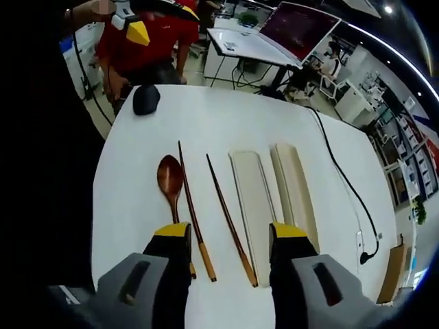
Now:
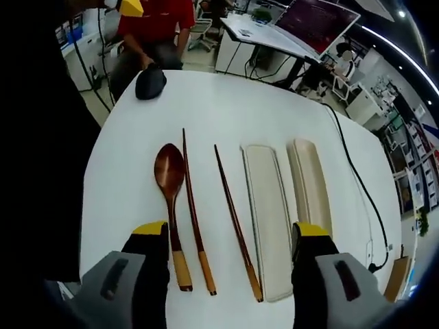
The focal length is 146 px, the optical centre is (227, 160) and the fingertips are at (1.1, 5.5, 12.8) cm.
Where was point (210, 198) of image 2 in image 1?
[205, 199]
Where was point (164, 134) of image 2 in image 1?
[163, 146]
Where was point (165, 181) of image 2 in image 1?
[167, 188]
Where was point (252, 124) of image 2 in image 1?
[239, 133]
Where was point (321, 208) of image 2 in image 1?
[303, 205]
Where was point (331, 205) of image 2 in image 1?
[313, 203]
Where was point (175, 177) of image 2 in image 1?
[176, 183]
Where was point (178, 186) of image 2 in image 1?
[179, 191]
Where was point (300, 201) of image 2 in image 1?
[284, 199]
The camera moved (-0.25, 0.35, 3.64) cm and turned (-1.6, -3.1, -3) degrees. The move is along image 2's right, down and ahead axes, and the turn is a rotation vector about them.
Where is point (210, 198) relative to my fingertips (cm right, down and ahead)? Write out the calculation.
Match in image 1: (205, 199)
Lens distortion: small
Without the rotation = (205, 199) rotated by (1.6, 3.1, 3) degrees = (211, 193)
Parallax in y = 193 - 198 = -5 px, too small to triangulate
Depth ~ 17.5 cm
Right of the camera ~ -2.1 cm
Down from the camera ~ 4.8 cm
Offset = (right, down, depth) - fingertips = (-2.1, 4.8, 17.5) - (1.1, 5.5, 12.8) = (-3.2, -0.7, 4.7) cm
Is that point where the fingertips would close? no
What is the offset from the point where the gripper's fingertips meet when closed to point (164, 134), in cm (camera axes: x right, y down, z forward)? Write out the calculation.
Match in image 1: (163, 146)
Lens distortion: small
Without the rotation = (163, 146) rotated by (1.6, 3.1, 3) degrees = (173, 139)
Parallax in x = 173 - 164 = 9 px, too small to triangulate
Depth ~ 20.4 cm
Right of the camera ~ -9.4 cm
Down from the camera ~ -3.8 cm
Offset = (right, down, depth) - fingertips = (-9.4, -3.8, 20.4) - (1.1, 5.5, 12.8) = (-10.5, -9.3, 7.6) cm
Is that point where the fingertips would close? no
